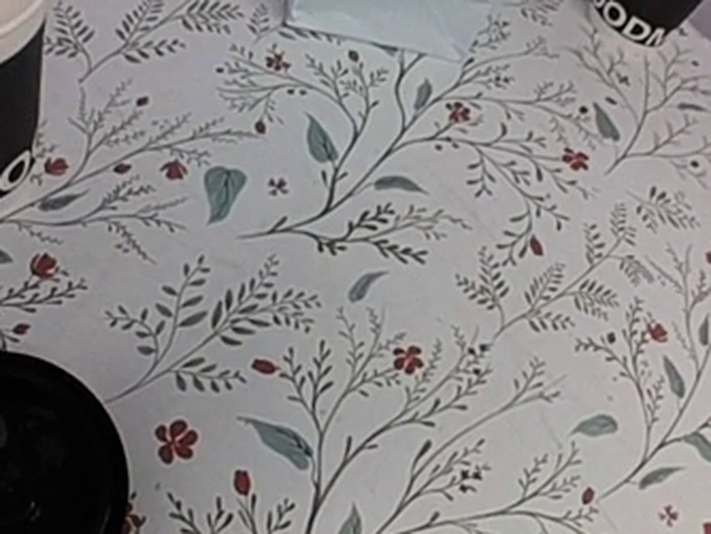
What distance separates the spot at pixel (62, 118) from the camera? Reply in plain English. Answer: The spot at pixel (62, 118) has a depth from the camera of 329 mm.
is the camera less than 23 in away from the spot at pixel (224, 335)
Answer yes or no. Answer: Yes
